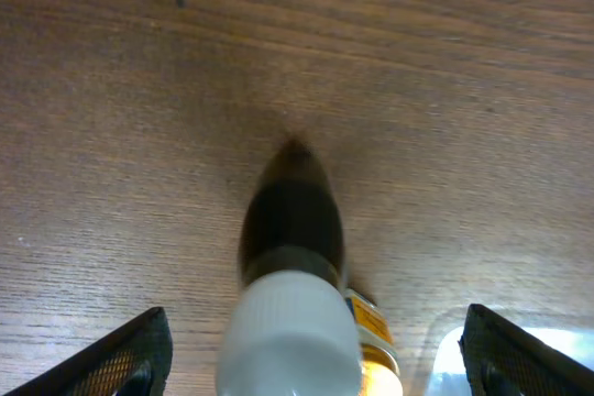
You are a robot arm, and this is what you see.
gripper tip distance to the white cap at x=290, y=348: 3.1 cm
